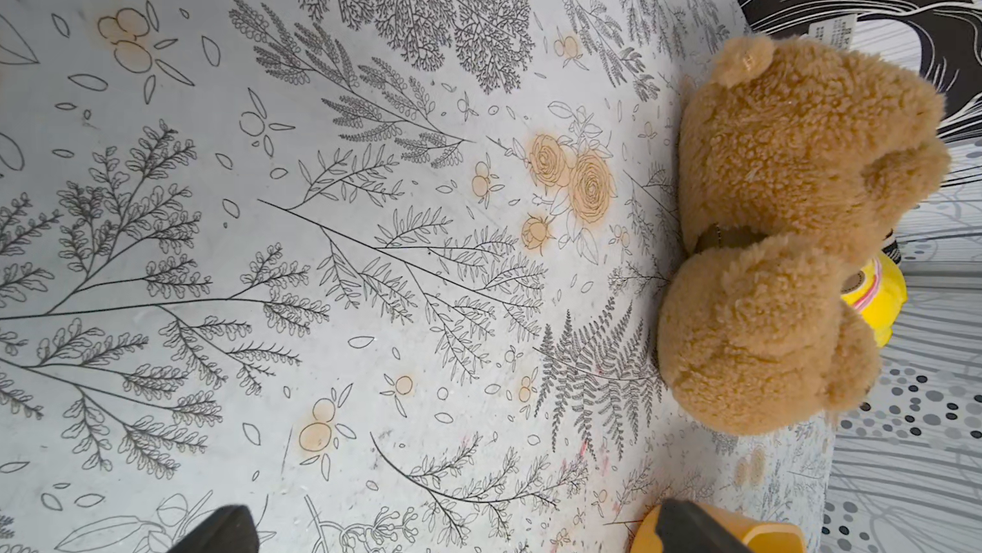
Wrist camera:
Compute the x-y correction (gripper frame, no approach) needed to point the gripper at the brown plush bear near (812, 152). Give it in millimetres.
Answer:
right by 212 mm and up by 33 mm
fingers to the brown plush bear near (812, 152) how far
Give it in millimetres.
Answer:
290 mm
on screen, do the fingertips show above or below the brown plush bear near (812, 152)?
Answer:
below
